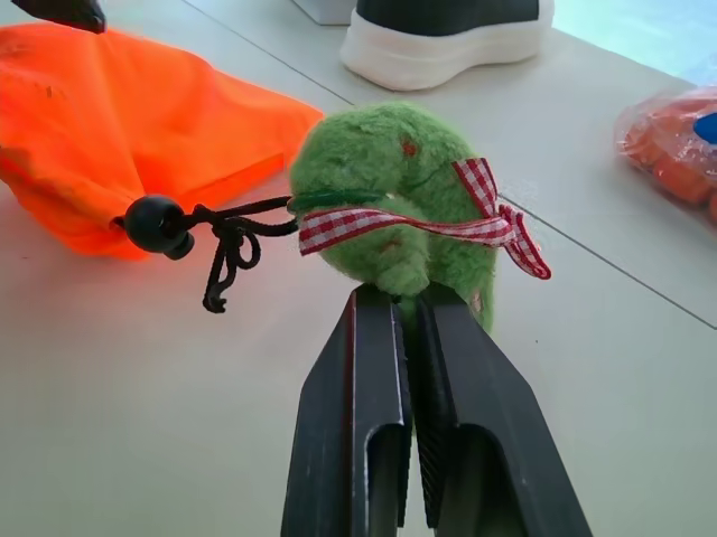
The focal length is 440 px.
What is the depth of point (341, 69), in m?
0.377
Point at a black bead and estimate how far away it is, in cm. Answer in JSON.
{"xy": [150, 215], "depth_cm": 12.8}
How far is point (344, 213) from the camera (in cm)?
9.0
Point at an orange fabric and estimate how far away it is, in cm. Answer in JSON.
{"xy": [115, 118], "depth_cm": 18.9}
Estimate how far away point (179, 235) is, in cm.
13.2
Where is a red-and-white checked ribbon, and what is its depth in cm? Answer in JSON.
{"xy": [322, 228], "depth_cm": 9.1}
